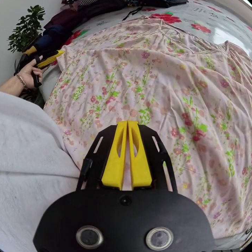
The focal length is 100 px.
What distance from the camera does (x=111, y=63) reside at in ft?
1.034

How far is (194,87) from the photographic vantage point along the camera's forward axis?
21.3 centimetres

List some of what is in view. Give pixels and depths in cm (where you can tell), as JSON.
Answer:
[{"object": "plant", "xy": [25, 28]}, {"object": "pink floral short sleeve", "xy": [163, 75], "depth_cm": 25.0}]

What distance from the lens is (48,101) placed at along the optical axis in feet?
1.156

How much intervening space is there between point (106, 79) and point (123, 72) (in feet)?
0.200

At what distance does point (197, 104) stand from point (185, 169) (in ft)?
0.527

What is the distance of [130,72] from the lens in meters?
0.287

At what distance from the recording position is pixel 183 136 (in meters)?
0.207

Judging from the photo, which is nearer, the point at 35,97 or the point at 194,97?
the point at 194,97

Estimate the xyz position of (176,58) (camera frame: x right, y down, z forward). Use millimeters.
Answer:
(148, -194, 225)

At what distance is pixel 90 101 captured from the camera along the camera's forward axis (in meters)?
0.298

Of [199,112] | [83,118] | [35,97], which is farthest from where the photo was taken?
[35,97]

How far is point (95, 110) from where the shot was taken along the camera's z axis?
0.930 ft

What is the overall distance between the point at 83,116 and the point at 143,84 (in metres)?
0.203

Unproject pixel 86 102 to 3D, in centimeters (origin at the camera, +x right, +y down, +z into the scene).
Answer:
(-12.9, -7.9, 30.1)

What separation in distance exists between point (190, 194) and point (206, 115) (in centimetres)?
19.3

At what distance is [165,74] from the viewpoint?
24.8cm

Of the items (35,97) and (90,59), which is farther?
(35,97)
